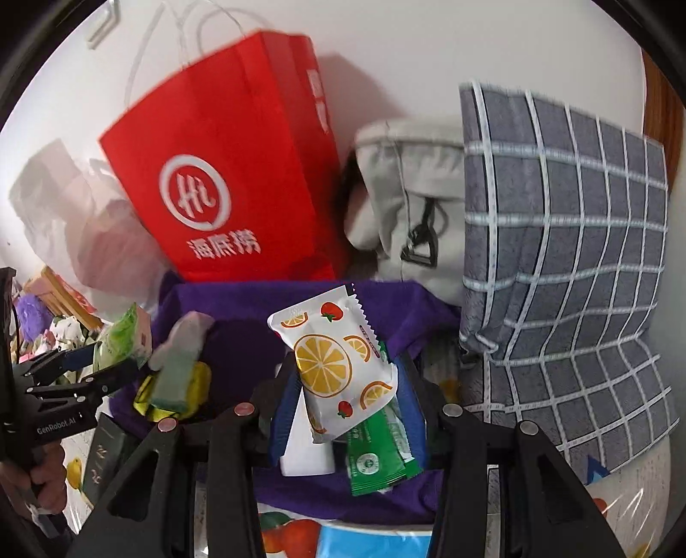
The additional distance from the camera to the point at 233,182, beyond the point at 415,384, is 10.9 centimeters.
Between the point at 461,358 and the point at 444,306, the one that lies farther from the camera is the point at 444,306.
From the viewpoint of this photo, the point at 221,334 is 28.8 centimeters away.
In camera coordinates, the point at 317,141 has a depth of 21.5 centimeters.
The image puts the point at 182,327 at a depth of 20.0 centimeters.
